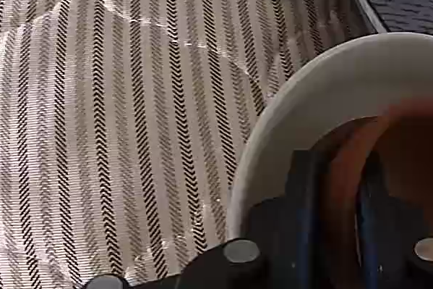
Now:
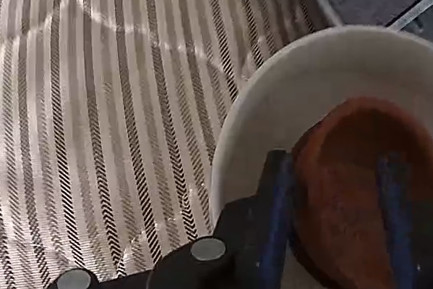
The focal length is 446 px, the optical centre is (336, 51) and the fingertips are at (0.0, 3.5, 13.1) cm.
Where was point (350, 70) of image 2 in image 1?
[395, 79]
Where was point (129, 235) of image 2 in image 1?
[132, 253]
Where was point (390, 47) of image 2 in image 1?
out of view
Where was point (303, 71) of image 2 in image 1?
[343, 81]
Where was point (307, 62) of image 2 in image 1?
[347, 71]
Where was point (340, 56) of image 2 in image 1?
[385, 64]
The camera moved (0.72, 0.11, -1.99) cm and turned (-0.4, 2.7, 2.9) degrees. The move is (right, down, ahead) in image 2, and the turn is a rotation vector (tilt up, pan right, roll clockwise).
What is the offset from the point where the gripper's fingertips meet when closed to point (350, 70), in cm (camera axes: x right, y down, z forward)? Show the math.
Match in image 1: (395, 79)
Lens distortion: small
Without the rotation = (395, 79) rotated by (0.4, -2.7, -2.9) degrees = (375, 73)
Parallax in x = 375 − 350 = 25 px
Pixels from centre = 375 − 336 = 39 px
Depth = (focal length × move right − pixels from centre × move ahead) ÷ parallax = (446 × 0.72 − 39 × (-1.99)) ÷ 25 = (321.12 − (-77.61)) ÷ 25 = 398.73 ÷ 25 = 15.9 cm
Right of the camera = (x − centre x) × depth ÷ focal length = (350 − 336) × 15.9 ÷ 446 = 0.5 cm
Down from the camera = (y − centre y) × depth ÷ focal length = (70 − 51) × 15.9 ÷ 446 = 0.7 cm
Offset = (right, down, depth) − fingertips = (0.5, 0.7, 15.9) − (0.0, 3.5, 13.1) = (0.5, -2.8, 2.8) cm
Between the fingers? no
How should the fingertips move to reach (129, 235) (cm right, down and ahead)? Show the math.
Match in image 1: (132, 253)
Lens distortion: too large to triangulate
Estimated depth ≈ 15.0 cm
Right of the camera ≈ -8.1 cm
Down from the camera ≈ 7.2 cm
Offset = (right, down, depth) − fingertips = (-8.1, 7.2, 15.0) − (0.0, 3.5, 13.1) = (-8.1, 3.7, 1.9) cm
Between the fingers? no
